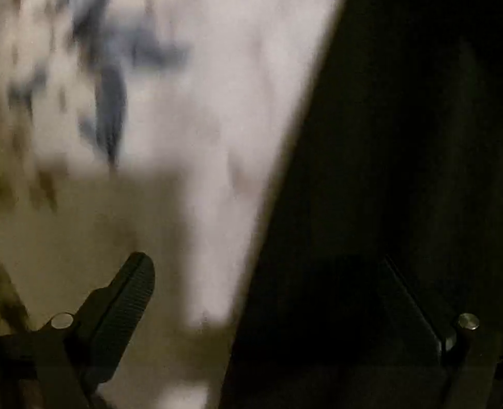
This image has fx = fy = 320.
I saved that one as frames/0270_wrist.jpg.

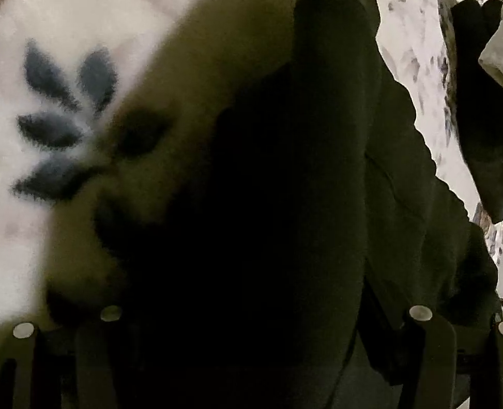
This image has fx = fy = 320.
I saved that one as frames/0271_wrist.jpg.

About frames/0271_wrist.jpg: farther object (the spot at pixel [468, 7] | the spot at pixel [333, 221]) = the spot at pixel [468, 7]
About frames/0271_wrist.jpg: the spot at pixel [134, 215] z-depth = 0.091 metres
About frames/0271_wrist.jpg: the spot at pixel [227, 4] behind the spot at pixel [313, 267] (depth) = 0.027 metres
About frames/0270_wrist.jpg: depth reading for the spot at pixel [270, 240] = 0.123 metres
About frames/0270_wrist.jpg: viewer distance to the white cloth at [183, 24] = 0.122 metres
